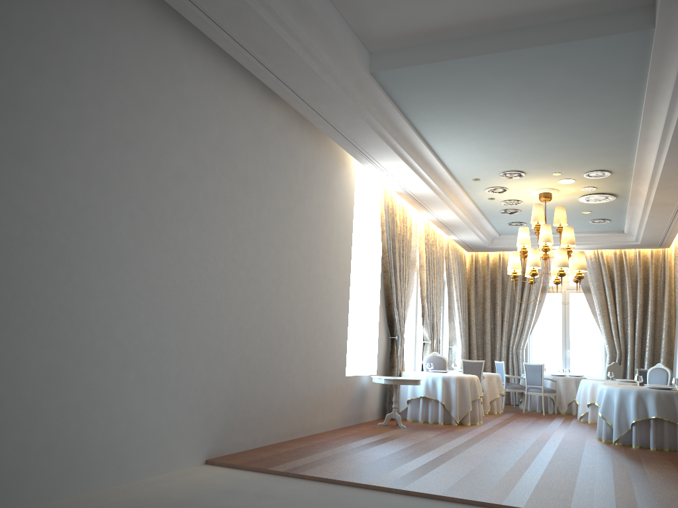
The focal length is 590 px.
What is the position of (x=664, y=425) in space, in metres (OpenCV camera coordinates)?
(4.60, 2.43, 8.29)

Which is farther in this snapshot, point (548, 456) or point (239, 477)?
point (548, 456)

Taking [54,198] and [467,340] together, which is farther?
[467,340]

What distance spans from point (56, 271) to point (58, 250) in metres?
0.16

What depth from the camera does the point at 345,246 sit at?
915 centimetres

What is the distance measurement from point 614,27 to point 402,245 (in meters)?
6.12

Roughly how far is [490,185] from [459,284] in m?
4.79

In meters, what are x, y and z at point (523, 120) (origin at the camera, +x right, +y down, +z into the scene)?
(2.47, -1.79, 7.86)

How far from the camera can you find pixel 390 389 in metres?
10.4

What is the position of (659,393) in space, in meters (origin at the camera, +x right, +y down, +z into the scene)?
(4.57, 1.99, 8.38)

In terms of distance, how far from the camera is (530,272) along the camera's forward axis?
10.4 metres

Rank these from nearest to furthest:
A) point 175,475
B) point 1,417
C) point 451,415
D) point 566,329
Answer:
1. point 1,417
2. point 175,475
3. point 451,415
4. point 566,329

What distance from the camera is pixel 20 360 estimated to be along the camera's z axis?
400 cm

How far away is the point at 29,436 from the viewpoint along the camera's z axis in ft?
13.3

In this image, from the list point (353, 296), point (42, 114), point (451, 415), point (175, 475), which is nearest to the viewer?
point (42, 114)

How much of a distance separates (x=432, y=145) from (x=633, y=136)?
2796 mm

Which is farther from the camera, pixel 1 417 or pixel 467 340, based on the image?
pixel 467 340

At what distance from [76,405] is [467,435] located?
6.02 meters

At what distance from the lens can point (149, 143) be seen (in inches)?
205

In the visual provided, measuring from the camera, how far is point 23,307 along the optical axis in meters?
4.04

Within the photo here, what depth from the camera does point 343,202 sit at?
9.10 m

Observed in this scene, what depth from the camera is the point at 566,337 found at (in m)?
15.5

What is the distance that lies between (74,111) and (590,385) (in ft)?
35.3
